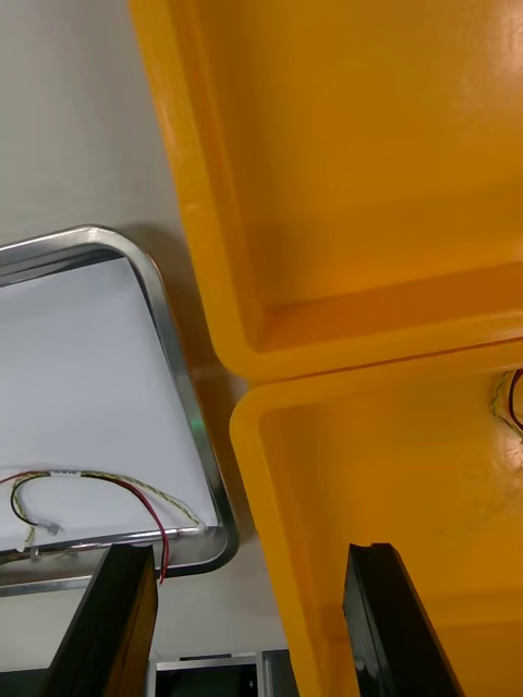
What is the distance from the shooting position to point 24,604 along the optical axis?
1.278 ft

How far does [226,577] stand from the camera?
1.196ft

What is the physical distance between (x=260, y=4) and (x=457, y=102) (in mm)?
115

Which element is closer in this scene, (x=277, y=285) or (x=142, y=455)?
(x=277, y=285)

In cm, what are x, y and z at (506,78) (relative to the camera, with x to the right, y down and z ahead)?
(13.3, -14.2, 22.3)

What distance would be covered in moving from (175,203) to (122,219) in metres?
0.035

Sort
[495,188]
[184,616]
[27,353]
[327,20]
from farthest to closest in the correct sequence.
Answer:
1. [184,616]
2. [27,353]
3. [495,188]
4. [327,20]

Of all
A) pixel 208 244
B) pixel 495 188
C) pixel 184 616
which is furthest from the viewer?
pixel 184 616

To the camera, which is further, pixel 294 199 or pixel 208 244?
pixel 294 199

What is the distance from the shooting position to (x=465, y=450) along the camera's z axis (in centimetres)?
30.3

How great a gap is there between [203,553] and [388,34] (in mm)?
349

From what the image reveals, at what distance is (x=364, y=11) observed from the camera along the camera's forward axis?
0.217 metres

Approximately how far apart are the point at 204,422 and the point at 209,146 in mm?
161

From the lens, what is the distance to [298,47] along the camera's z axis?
22.5cm

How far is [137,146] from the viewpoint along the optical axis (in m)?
0.249

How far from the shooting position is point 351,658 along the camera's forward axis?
36.5 centimetres

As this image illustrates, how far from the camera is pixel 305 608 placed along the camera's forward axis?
11.58 inches

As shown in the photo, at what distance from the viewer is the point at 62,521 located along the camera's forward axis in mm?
347

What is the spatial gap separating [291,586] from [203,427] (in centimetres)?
11.6

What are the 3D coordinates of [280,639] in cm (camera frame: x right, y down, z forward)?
(2.6, 26.7, 38.9)

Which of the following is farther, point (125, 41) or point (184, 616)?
point (184, 616)

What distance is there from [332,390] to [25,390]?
0.723 feet

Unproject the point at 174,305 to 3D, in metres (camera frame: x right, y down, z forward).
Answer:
(-0.051, -0.028, 0.282)
